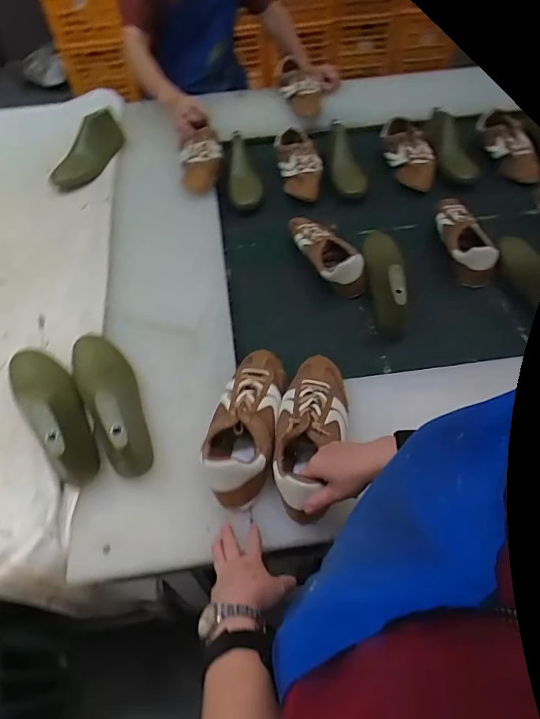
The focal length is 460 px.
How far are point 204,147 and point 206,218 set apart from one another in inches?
6.66

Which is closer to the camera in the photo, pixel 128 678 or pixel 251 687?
pixel 251 687

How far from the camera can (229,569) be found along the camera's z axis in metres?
0.527

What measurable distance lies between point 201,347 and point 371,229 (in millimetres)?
521

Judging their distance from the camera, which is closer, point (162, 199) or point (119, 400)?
point (119, 400)

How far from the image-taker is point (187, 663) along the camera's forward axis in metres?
1.127

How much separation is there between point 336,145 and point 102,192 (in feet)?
2.065

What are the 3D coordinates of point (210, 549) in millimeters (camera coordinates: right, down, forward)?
(-78, 251, 612)

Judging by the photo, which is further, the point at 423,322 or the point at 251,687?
the point at 423,322

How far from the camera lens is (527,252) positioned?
37.17 inches

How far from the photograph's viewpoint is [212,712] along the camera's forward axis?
14.13 inches

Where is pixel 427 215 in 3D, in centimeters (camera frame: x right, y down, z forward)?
(37.3, -34.1, 109.5)

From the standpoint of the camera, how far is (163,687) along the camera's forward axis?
1067 mm

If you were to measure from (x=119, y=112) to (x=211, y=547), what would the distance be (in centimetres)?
121.3

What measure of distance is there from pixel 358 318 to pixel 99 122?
86.7cm

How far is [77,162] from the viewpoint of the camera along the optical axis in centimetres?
108.3

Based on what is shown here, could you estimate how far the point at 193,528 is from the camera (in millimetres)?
621

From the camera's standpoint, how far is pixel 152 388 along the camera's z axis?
0.774 m

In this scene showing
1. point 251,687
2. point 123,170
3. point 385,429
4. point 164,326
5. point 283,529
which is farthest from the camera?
point 123,170

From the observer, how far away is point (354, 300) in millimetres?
938

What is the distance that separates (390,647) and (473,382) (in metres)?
0.619

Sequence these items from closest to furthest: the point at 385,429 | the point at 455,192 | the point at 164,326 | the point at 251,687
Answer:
the point at 251,687 → the point at 385,429 → the point at 164,326 → the point at 455,192

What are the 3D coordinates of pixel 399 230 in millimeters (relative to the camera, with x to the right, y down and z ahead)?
(302, -300, 1080)
